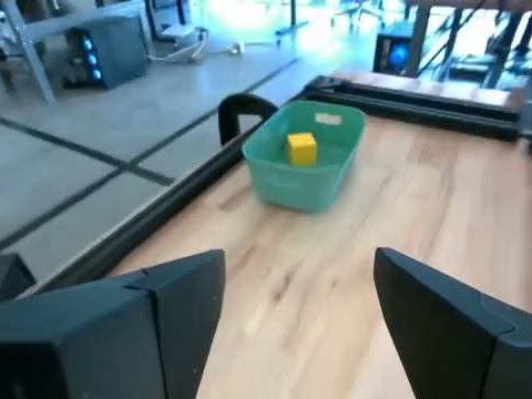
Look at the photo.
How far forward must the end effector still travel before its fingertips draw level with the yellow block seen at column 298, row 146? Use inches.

13.0

